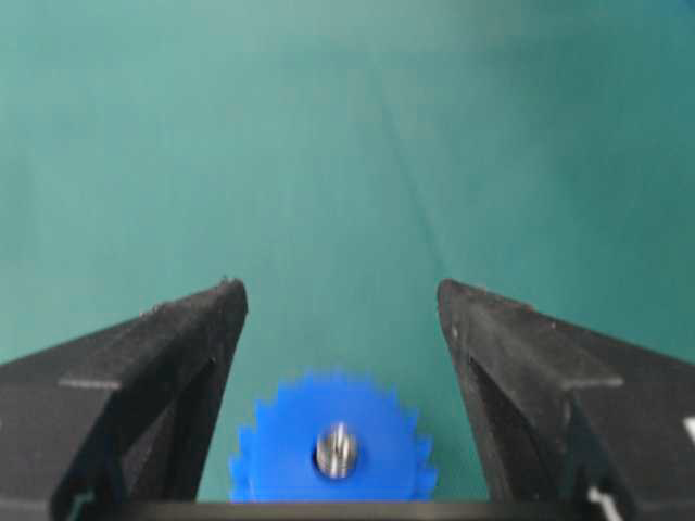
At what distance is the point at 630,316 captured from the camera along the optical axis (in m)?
0.284

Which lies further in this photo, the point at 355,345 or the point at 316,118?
the point at 316,118

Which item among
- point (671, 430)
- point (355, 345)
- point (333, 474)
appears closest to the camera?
point (671, 430)

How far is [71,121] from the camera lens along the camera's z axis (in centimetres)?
32.2

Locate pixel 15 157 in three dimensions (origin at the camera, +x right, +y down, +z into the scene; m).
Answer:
(-0.144, -0.050, 0.310)

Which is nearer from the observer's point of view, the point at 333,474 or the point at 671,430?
the point at 671,430

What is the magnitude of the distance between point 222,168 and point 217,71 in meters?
0.061

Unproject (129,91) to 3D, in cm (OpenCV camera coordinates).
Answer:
(-10.0, -8.4, 33.3)

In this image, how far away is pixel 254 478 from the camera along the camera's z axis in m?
0.202

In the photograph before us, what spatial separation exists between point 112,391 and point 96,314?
20.5 centimetres

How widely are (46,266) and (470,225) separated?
0.577ft

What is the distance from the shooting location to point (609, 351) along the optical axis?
0.094 m

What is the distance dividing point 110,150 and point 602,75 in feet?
0.791

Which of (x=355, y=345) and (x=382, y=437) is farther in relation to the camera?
(x=355, y=345)

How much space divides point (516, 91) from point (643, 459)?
300mm

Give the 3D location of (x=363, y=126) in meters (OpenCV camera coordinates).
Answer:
(0.009, -0.067, 0.329)

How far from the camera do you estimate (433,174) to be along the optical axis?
1.038 feet

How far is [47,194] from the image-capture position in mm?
300

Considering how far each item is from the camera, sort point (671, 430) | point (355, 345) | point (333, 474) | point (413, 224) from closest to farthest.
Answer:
point (671, 430), point (333, 474), point (355, 345), point (413, 224)

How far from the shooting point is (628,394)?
0.271 feet

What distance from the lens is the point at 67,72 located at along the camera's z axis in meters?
0.337

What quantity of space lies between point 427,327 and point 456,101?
0.123 m

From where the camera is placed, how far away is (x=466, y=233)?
30.1 centimetres
